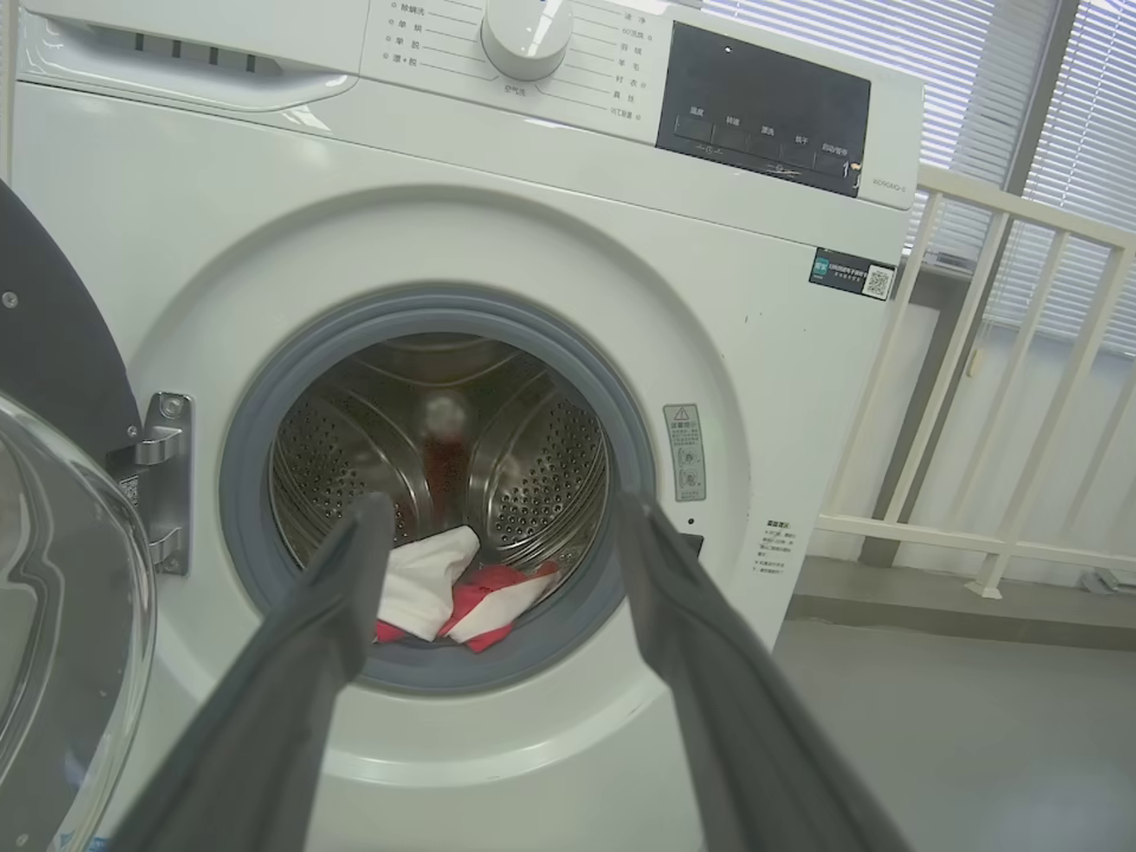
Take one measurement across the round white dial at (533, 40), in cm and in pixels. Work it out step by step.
Actual span ≈ 5.4 cm
Endpoints: (481, 40), (569, 40)
Span in the image = 569 − 481 = 88 px
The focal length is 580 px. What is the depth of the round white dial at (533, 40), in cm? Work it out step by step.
Depth = focal length × actual span / span in the image = 580 × 5.4 / 88 = 35.6 cm
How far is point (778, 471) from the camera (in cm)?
44.7
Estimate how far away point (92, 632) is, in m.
0.28
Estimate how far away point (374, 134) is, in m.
0.36
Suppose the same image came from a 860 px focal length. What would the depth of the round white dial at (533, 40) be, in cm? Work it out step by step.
Depth = focal length × actual span / span in the image = 860 × 5.4 / 88 = 52.8 cm
